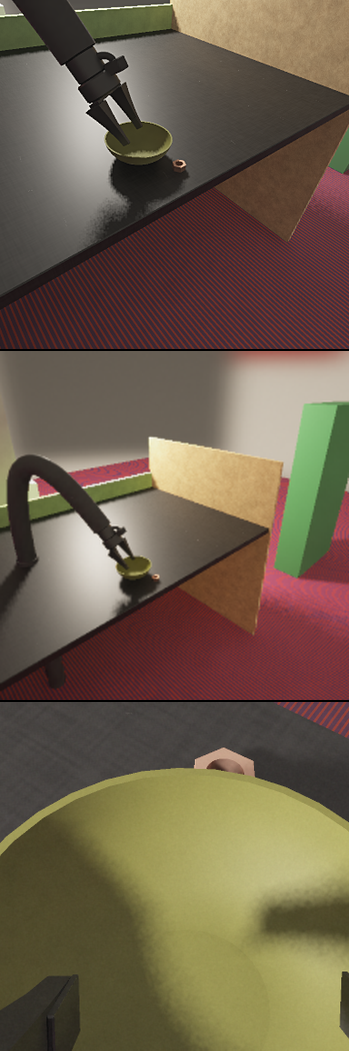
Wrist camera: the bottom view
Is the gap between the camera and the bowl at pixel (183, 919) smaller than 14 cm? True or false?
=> False.
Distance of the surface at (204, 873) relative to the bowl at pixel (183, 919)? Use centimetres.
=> 2.0
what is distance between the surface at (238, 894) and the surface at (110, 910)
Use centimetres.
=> 4.9
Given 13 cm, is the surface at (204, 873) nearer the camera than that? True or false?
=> False.
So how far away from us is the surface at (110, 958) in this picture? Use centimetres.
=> 17.7
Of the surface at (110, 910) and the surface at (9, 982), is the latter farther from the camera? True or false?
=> False.
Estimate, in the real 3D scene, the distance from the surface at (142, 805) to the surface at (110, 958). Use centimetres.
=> 5.7
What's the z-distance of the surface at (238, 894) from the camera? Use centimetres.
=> 18.6
